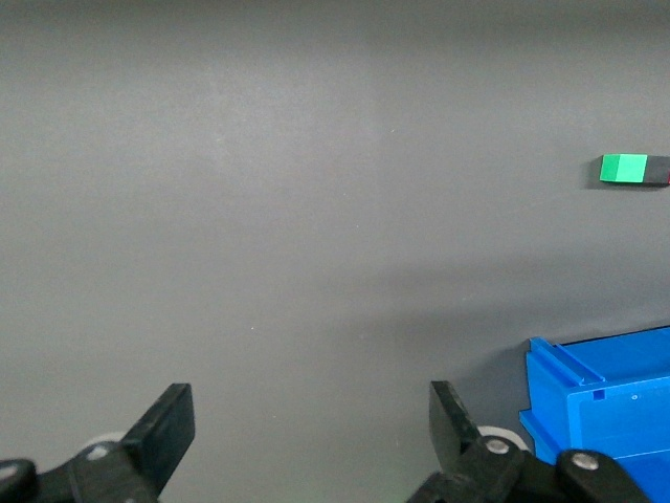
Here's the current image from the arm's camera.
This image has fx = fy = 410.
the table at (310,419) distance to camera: 621 mm
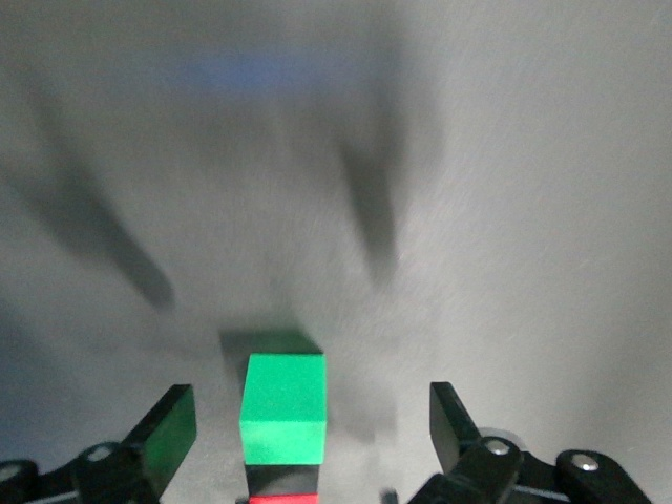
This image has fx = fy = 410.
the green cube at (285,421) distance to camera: 151 mm
